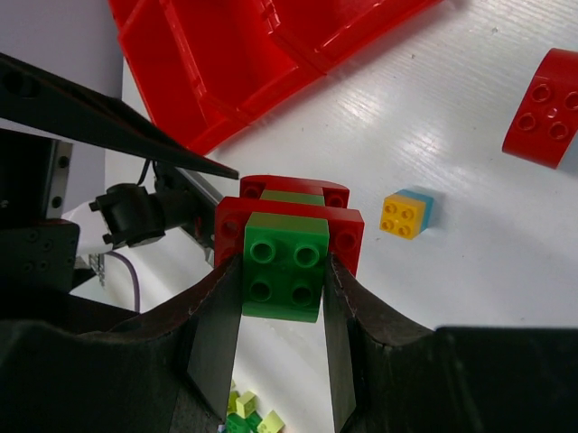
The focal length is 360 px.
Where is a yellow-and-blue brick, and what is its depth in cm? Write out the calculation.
Position in the image: (406, 216)
Edge pixels: (382, 207), (429, 219)
Size in pixels = √((429 − 382)² + (219 − 207)²) = 49 px
Physical size ≈ 4.6 cm
Distance from the camera = focal length × physical size / size in pixels = 360 × 4.6 / 49 = 33.8 cm
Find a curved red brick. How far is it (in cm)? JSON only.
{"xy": [546, 108], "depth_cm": 19.3}
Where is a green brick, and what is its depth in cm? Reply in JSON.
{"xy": [284, 265], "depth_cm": 13.7}
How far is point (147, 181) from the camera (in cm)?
68.2
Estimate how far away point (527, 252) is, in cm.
28.7
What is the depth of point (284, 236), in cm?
13.5
